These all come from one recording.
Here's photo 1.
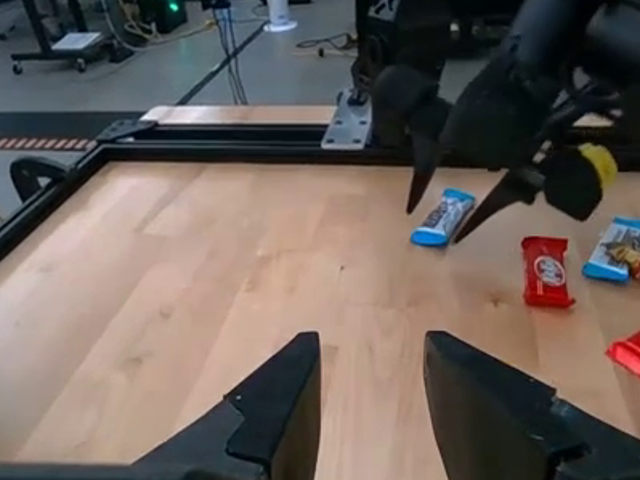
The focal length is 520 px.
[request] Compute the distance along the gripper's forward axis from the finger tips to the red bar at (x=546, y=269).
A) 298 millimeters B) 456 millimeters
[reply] A) 298 millimeters
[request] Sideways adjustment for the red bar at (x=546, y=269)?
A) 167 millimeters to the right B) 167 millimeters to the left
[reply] A) 167 millimeters to the right
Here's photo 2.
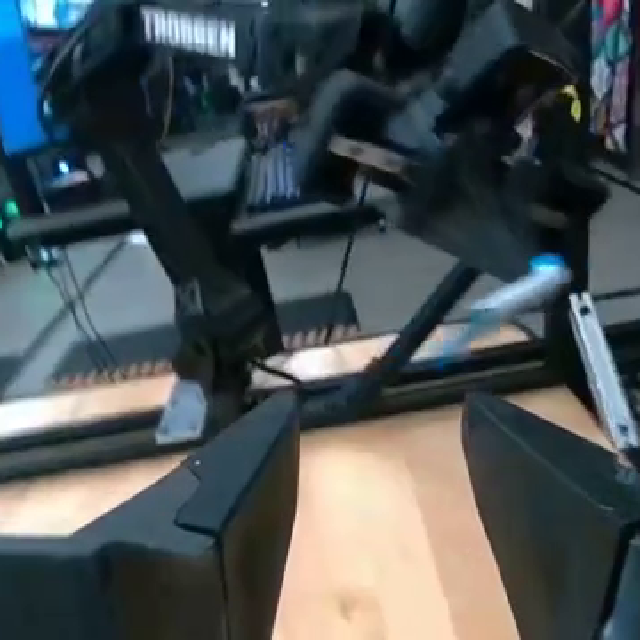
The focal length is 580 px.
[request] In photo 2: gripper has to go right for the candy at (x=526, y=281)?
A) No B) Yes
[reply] B) Yes
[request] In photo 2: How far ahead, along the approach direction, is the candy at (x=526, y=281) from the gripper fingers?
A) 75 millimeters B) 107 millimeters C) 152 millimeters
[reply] C) 152 millimeters
